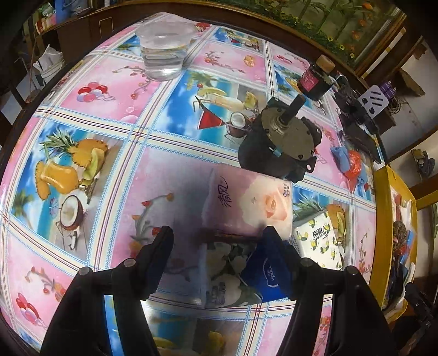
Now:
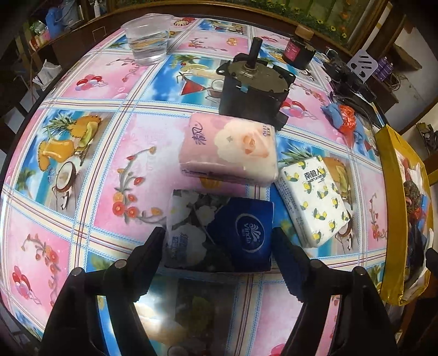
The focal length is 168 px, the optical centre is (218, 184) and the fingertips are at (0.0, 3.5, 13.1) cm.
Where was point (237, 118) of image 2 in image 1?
[260, 174]
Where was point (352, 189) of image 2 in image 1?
[347, 233]
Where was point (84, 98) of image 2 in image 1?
[88, 114]
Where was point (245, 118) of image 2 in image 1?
[268, 175]
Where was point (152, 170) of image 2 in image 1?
[170, 220]
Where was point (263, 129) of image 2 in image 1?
[283, 189]
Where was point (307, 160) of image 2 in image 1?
[317, 217]
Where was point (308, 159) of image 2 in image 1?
[317, 215]
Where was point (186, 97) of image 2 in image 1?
[203, 132]
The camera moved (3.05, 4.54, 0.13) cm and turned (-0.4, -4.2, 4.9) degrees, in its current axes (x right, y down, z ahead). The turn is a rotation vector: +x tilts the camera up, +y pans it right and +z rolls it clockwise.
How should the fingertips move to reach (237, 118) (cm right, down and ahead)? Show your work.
Match in image 1: (260, 174)
Lens distortion: too large to triangulate
Estimated depth ≈ 14.0 cm
Right of the camera ≈ 1.7 cm
Down from the camera ≈ -5.8 cm
Offset = (right, down, depth) − fingertips = (1.7, -5.8, 14.0) − (0.0, 3.5, 13.1) = (1.7, -9.3, 0.9) cm
Is that point where the fingertips would close? no
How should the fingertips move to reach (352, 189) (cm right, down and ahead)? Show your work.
Match in image 1: (347, 233)
Lens distortion: too large to triangulate
Estimated depth ≈ 16.4 cm
Right of the camera ≈ 17.1 cm
Down from the camera ≈ 0.6 cm
Offset = (right, down, depth) − fingertips = (17.1, 0.6, 16.4) − (0.0, 3.5, 13.1) = (17.1, -2.9, 3.3) cm
Is that point where the fingertips would close? no
